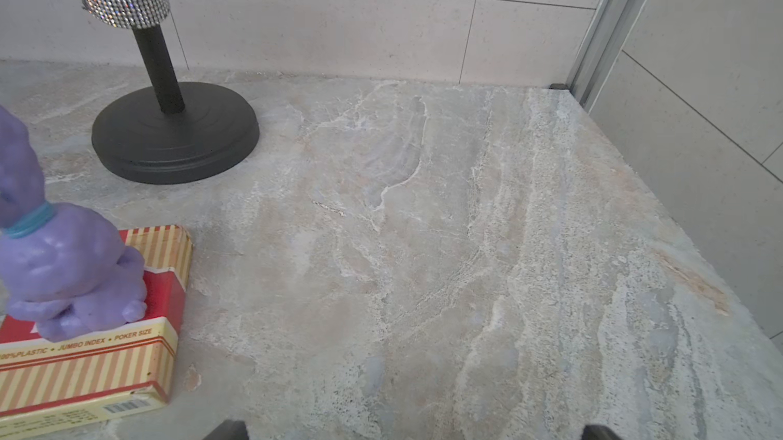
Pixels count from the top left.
Am I to the right of the storage box located at column 45, row 386, meaning I should slide left? (Y/N)
Y.

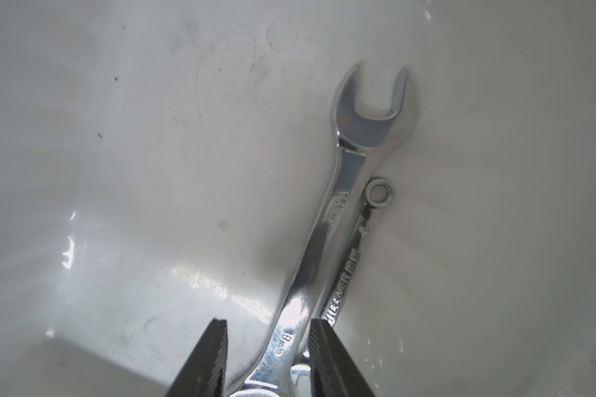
Am I to the right of the smaller wrench located at column 378, row 192, meaning I should slide left? (Y/N)
N.

